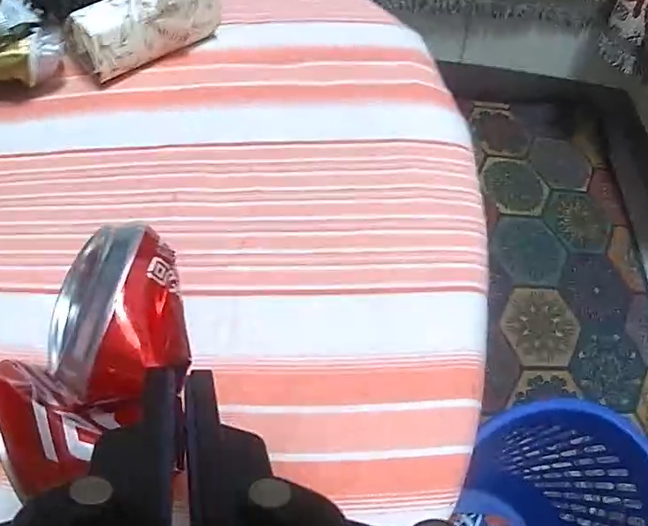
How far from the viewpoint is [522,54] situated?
33.94 inches

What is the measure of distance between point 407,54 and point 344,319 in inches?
7.06

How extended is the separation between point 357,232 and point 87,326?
0.134m

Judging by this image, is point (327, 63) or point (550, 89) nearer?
point (327, 63)

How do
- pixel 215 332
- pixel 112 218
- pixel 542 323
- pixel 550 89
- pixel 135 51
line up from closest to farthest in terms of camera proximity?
pixel 215 332, pixel 112 218, pixel 135 51, pixel 542 323, pixel 550 89

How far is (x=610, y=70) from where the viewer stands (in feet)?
2.824

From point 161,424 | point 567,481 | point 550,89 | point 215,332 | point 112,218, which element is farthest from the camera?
point 550,89

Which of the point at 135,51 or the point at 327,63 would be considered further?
the point at 327,63

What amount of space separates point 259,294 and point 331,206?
53mm

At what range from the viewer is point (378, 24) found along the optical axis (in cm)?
32.2

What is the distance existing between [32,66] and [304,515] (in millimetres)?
268

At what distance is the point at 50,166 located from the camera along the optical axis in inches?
9.43

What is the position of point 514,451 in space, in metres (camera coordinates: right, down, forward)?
(0.194, 0.179, 0.487)

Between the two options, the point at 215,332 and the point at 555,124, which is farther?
the point at 555,124

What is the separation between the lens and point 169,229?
22.4 cm

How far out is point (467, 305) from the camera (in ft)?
0.707

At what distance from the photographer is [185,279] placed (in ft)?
0.694

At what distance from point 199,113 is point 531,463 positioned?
18.12 inches

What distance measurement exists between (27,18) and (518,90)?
90.1 cm

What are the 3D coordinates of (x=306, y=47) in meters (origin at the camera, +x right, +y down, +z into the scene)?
(-0.006, -0.125, 0.303)

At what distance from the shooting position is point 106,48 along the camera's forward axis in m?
0.252

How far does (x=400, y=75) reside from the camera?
0.292 m

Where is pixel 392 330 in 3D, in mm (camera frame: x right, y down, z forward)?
(27, 26, 208)
